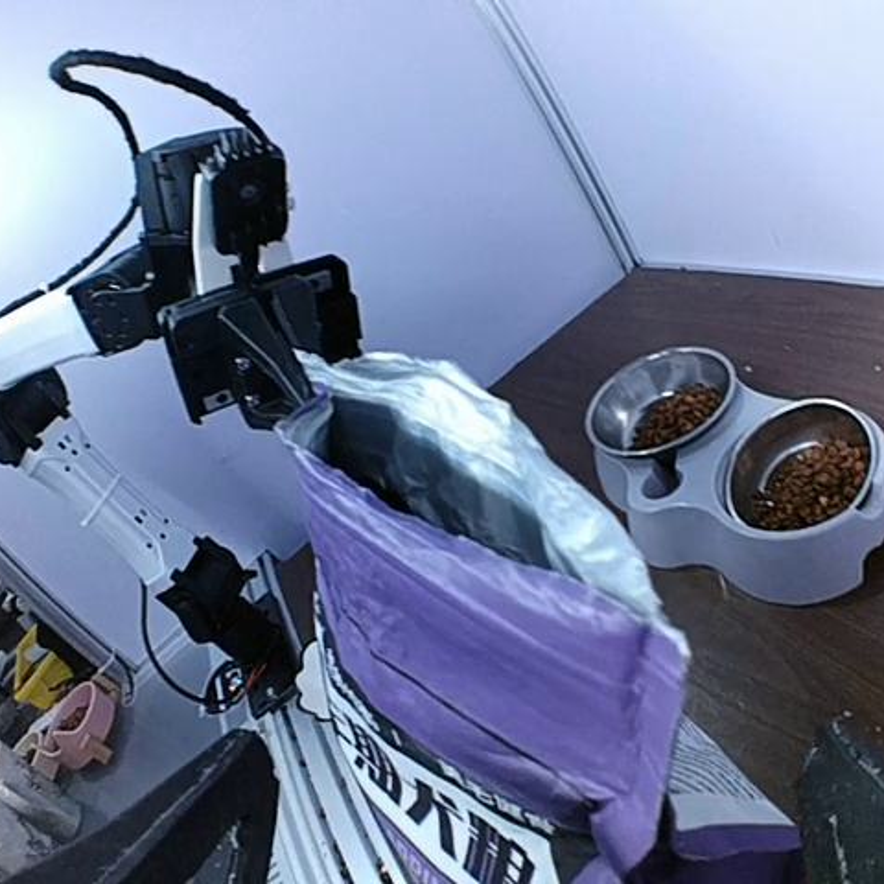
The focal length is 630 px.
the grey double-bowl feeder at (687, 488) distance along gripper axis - 13.2 inches
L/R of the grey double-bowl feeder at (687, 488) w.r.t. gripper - Right
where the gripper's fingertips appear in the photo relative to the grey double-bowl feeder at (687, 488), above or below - Below
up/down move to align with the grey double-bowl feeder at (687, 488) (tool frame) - 5.0 inches down
